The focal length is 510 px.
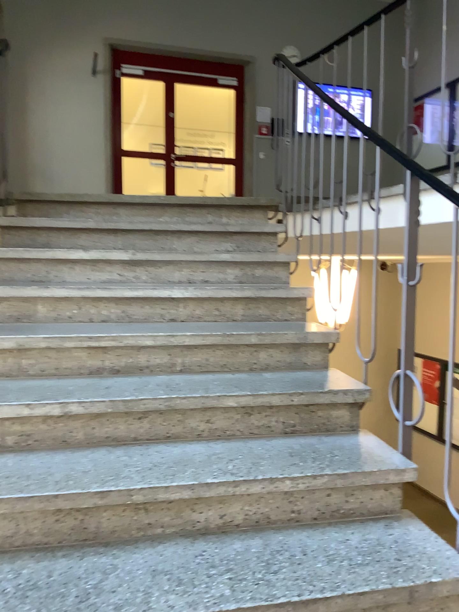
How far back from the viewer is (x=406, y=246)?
5.40 feet

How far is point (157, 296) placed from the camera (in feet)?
7.60

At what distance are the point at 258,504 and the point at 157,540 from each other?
30 cm

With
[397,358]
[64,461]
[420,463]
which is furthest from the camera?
[397,358]

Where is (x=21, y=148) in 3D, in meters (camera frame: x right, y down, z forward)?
(-1.41, -1.03, 3.48)

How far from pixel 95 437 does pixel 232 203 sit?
6.32ft

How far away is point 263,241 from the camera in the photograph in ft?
9.32

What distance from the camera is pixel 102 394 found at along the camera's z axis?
1.77 metres

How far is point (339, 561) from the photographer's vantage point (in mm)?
1309

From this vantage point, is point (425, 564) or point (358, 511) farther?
point (358, 511)

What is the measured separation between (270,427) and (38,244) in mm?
1558

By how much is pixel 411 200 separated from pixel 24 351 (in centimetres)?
149

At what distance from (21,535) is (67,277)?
1293mm

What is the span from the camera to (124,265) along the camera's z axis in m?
2.53

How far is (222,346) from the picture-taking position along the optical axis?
2047 millimetres

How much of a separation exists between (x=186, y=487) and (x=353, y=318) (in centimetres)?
97

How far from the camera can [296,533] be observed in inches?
57.0

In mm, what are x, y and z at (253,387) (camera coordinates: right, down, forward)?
(92, 327, 1893)

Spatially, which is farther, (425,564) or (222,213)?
(222,213)

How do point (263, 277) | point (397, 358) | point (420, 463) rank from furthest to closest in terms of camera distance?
point (263, 277) > point (397, 358) > point (420, 463)

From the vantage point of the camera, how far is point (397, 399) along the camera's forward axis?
1710 millimetres

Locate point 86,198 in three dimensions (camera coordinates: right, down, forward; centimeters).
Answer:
(-89, -63, 320)

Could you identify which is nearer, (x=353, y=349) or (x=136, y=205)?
(x=353, y=349)
